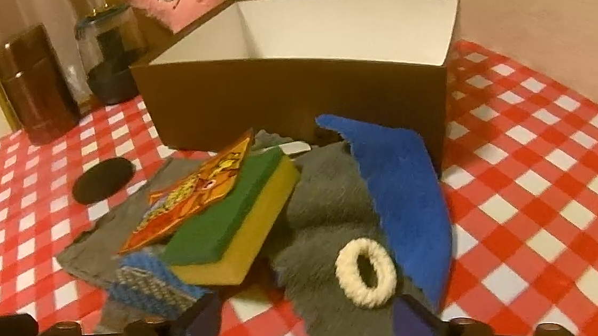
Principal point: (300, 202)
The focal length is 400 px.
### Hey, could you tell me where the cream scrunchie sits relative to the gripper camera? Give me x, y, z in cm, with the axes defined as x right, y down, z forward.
(3.8, 6.1, 26.8)

